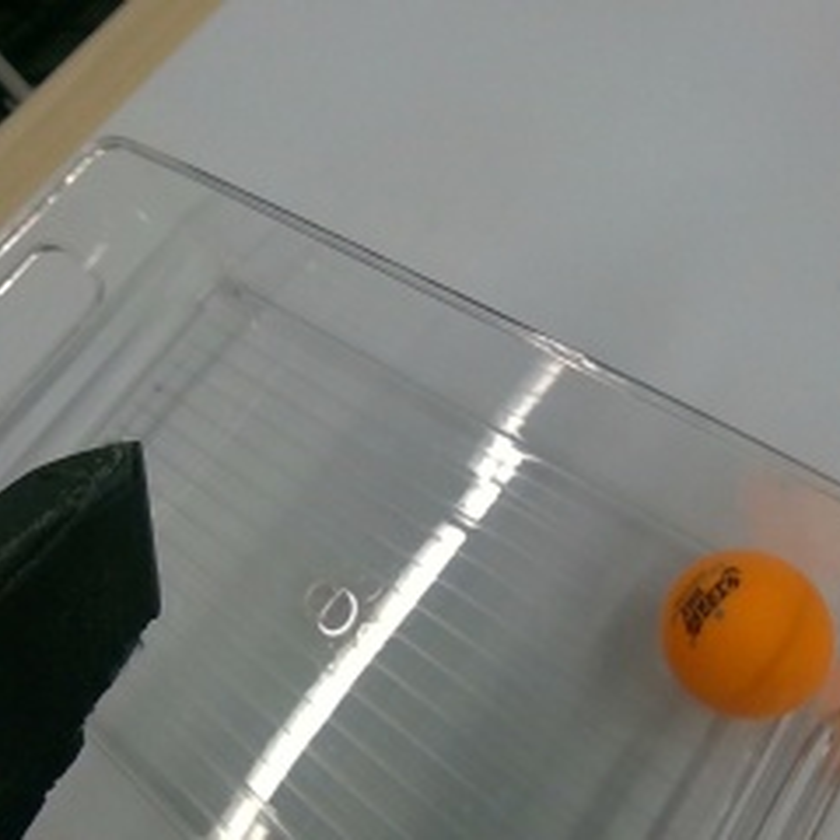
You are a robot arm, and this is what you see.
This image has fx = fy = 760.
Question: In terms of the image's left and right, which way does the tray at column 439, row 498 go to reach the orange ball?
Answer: right

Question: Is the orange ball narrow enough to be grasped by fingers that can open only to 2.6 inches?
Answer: yes

